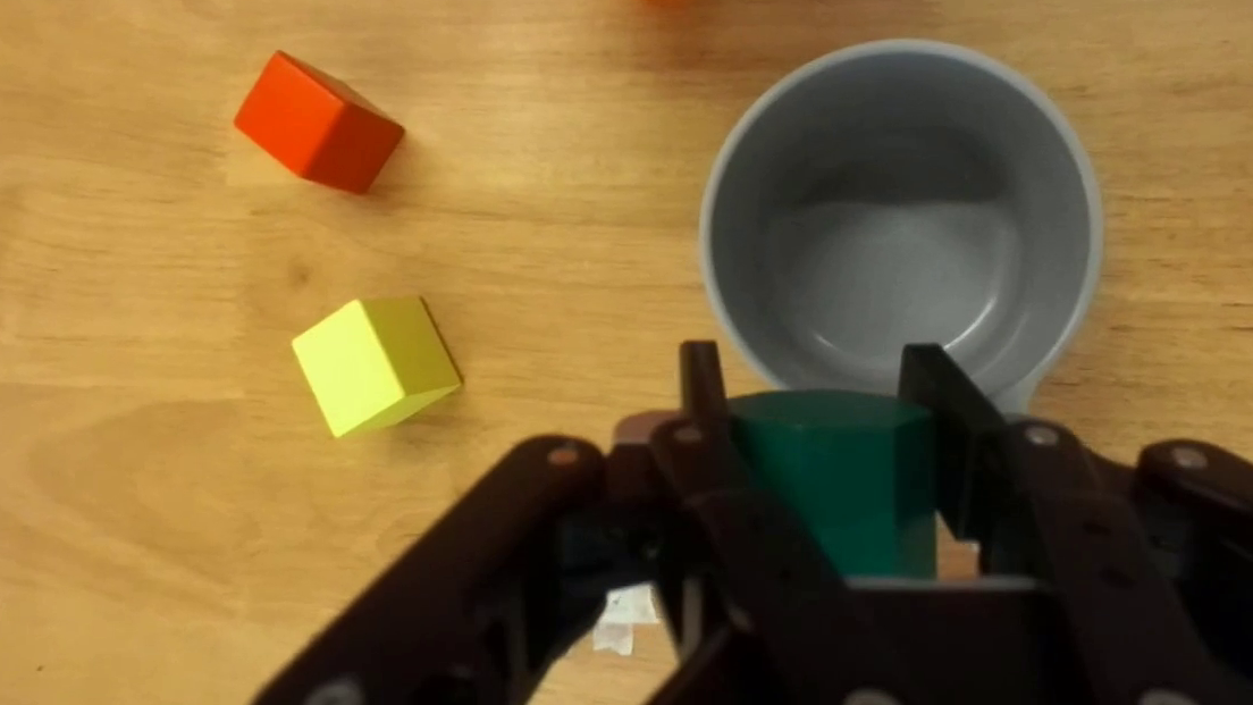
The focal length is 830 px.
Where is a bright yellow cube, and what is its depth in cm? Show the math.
Pixel: (373, 361)
Edge pixels: (312, 393), (437, 330)
Span in the image = sqrt((437 - 312)^2 + (393 - 330)^2) = 140 px
Physical span: about 4.2 cm
Distance from the camera = focal length * physical span / span in the image = 830 * 4.2 / 140 = 24.9 cm
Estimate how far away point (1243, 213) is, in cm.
21.9
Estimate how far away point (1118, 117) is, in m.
0.23
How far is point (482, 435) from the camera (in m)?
0.27
